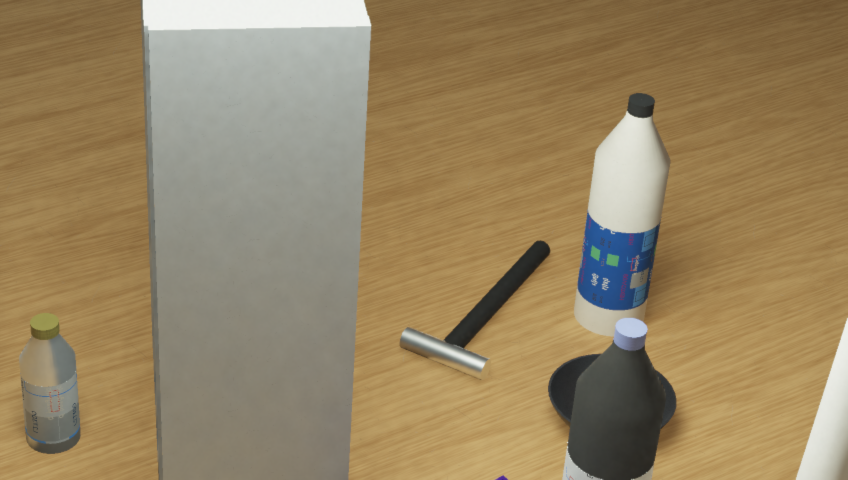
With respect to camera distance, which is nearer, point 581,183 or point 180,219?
point 180,219

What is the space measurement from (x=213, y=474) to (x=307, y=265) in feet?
0.861

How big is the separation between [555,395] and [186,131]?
0.691 metres

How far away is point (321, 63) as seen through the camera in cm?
146.2

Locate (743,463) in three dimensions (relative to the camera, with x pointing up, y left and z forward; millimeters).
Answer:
(-252, -360, 1975)

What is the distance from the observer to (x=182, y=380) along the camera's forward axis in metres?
1.635

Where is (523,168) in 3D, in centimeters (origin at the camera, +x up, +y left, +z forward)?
(10.0, -13.9, 245.4)

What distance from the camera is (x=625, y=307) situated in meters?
2.128

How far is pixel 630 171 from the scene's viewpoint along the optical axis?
2018 millimetres

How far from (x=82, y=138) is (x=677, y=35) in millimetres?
972

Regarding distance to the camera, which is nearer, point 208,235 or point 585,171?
point 208,235

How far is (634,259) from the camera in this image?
2.087m

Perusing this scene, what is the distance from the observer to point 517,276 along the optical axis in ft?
7.224

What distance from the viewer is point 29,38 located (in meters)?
2.670

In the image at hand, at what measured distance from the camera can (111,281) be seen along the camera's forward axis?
7.153 ft

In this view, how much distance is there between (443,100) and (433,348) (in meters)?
0.618
